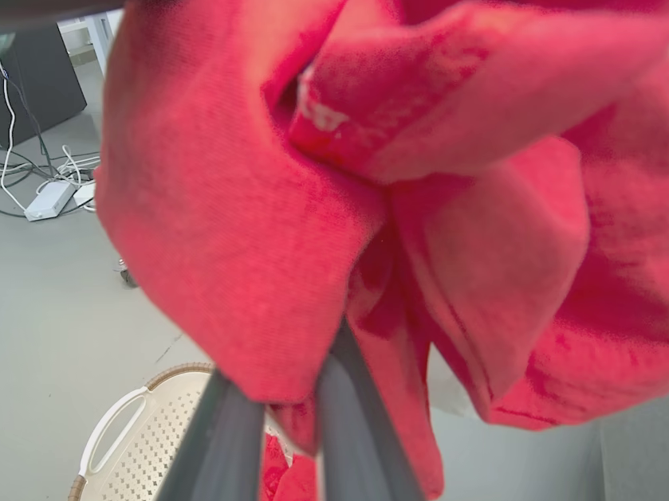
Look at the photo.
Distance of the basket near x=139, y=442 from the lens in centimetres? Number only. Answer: 45.4
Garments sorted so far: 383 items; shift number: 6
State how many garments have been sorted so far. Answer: 383 items
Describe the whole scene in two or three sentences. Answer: A dark two-fingered gripper is holding a bunched-up piece of red fabric that fills much of the view. Below it, a cream perforated basket stands on a grey floor, with more red fabric visible between the gripper's fingers. Cables and a white box-shaped device lie on the floor at the upper left.
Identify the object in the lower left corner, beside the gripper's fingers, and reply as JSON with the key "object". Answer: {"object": "basket"}
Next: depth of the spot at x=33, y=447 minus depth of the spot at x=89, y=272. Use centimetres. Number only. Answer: -31.9
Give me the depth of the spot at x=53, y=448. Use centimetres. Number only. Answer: 53.8
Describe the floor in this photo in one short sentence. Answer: The floor is smooth and plain grey.
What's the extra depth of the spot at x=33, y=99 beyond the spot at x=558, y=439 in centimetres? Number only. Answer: 95.6
